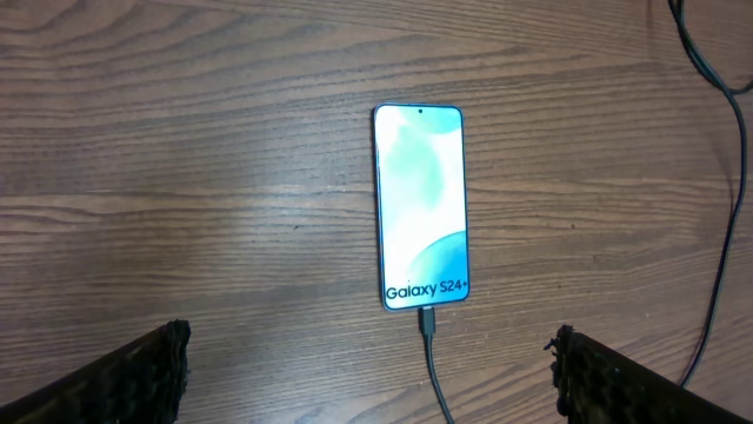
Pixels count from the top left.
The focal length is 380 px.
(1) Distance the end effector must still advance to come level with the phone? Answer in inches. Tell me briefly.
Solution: Estimated 7.9 inches.
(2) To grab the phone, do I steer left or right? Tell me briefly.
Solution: For the phone, it's right.
